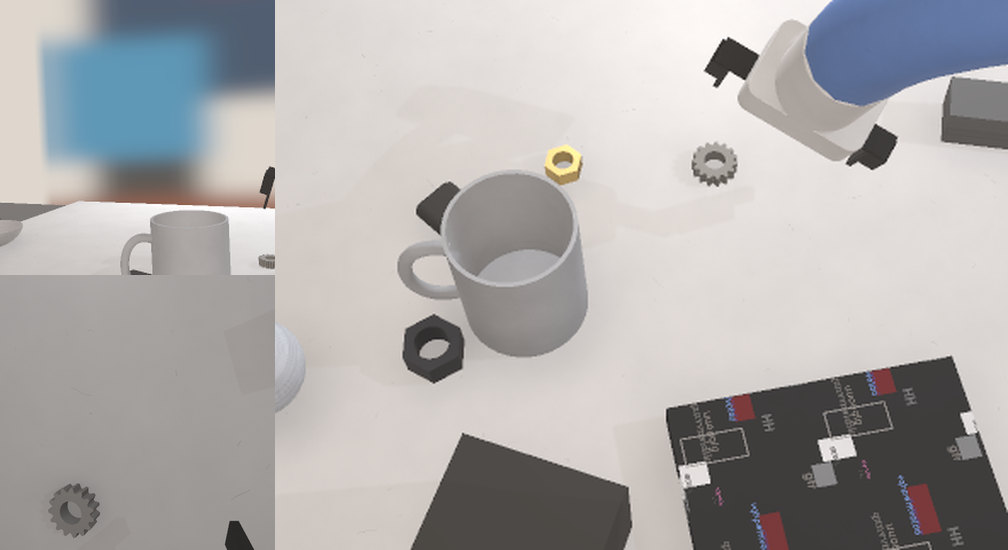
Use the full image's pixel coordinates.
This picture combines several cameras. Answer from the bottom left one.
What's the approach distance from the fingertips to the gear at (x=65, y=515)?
around 0.060 metres
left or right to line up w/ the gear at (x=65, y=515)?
left
